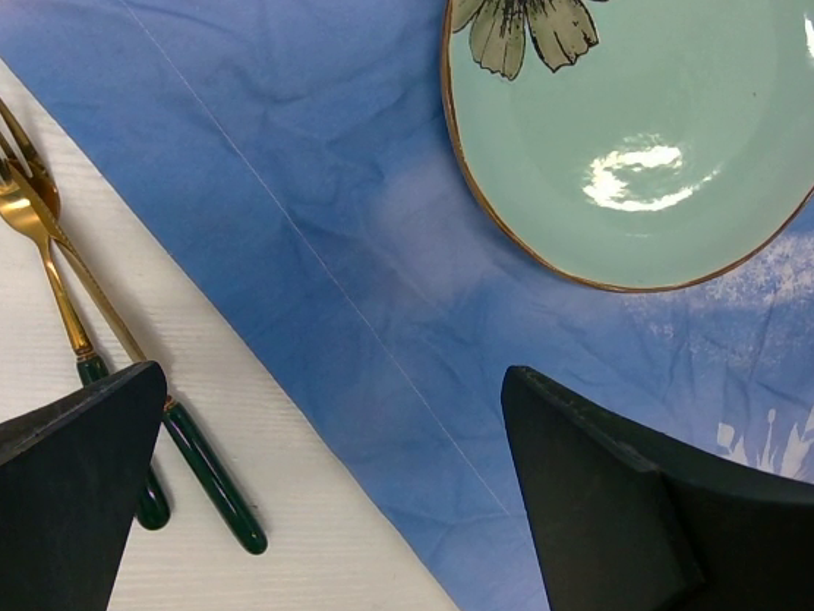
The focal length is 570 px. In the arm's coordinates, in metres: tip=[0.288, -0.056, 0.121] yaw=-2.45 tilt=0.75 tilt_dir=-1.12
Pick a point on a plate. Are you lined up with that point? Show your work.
Plate: at (639, 93)
Going straight down, the gripper lands at: (291, 313)
Error right in the picture ~ 0.156 m
Error up in the picture ~ 0.097 m
Picture right, in the arm's axes = (cos(yaw), sin(yaw)) = (cos(-2.45), sin(-2.45)) = (-0.770, -0.638)
Picture up, in the arm's axes = (-sin(yaw), cos(yaw)) = (0.638, -0.770)
Move = error right * picture right + error up * picture up = 0.156 * (-0.770, -0.638) + 0.097 * (0.638, -0.770) = (-0.058, -0.174) m
New position = tip + move = (0.288, -0.056) + (-0.058, -0.174) = (0.230, -0.230) m
Length of the move = sqrt((-0.058)**2 + (-0.174)**2) = 0.183 m
Lined up (within 0.02 m)? 0.183 >= 0.02, so no
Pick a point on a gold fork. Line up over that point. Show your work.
Gold fork: at (13, 198)
Going straight down, the gripper lands at: (291, 313)
Error right in the picture ~ -0.108 m
Error up in the picture ~ 0.049 m
Picture right, in the arm's axes = (cos(yaw), sin(yaw)) = (cos(-2.45), sin(-2.45)) = (-0.770, -0.638)
Picture up, in the arm's axes = (-sin(yaw), cos(yaw)) = (0.638, -0.770)
Move = error right * picture right + error up * picture up = -0.108 * (-0.770, -0.638) + 0.049 * (0.638, -0.770) = (0.114, 0.031) m
New position = tip + move = (0.288, -0.056) + (0.114, 0.031) = (0.402, -0.025) m
Length of the move = sqrt(0.114**2 + 0.031**2) = 0.118 m
Lined up to begin with (within 0.02 m)? 0.118 >= 0.02, so no
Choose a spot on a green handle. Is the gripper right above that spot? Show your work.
Green handle: at (152, 513)
Going straight down, the gripper lands at: (291, 313)
Error right in the picture ~ -0.063 m
Error up in the picture ~ -0.088 m
Picture right, in the arm's axes = (cos(yaw), sin(yaw)) = (cos(-2.45), sin(-2.45)) = (-0.770, -0.638)
Picture up, in the arm's axes = (-sin(yaw), cos(yaw)) = (0.638, -0.770)
Move = error right * picture right + error up * picture up = -0.063 * (-0.770, -0.638) + (-0.088) * (0.638, -0.770) = (-0.008, 0.108) m
New position = tip + move = (0.288, -0.056) + (-0.008, 0.108) = (0.280, 0.052) m
Length of the move = sqrt((-0.008)**2 + 0.108**2) = 0.108 m
Lined up (within 0.02 m)? 0.108 >= 0.02, so no
